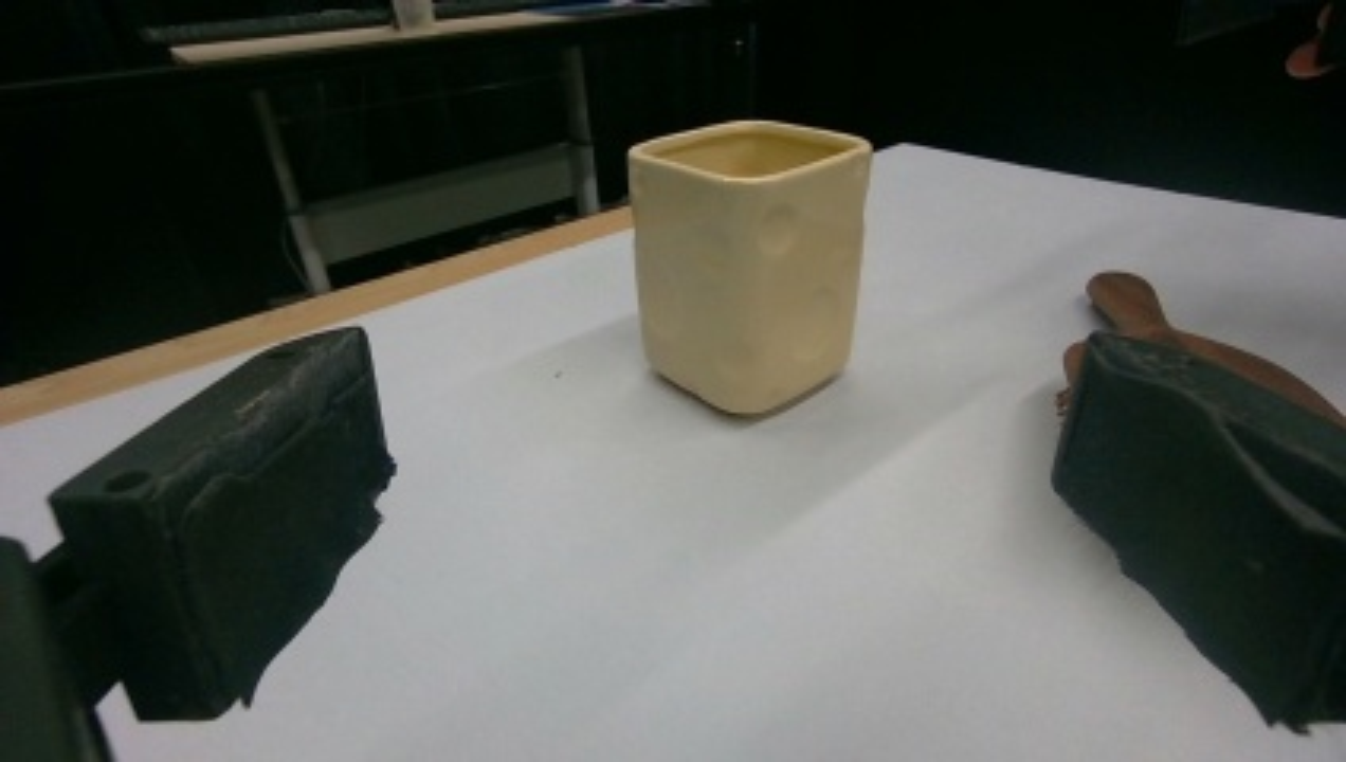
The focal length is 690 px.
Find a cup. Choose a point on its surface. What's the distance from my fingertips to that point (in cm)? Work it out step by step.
Where the fingertips would meet: at (734, 393), depth ≈ 11.2 cm
Cup: at (750, 188), depth ≈ 24.8 cm
Ahead = object depth - fingertip depth = 24.8 - 11.2 = 13.6 cm
Right of the fingertips ≈ 1.8 cm
Down from the fingertips ≈ -7.1 cm
Distance = √(ahead² + right² + down²) = √(13.6² + 1.8² + (-7.1)²) = 15.4 cm
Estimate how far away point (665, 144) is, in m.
0.305
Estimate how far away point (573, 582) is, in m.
0.233
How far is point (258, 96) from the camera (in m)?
1.338
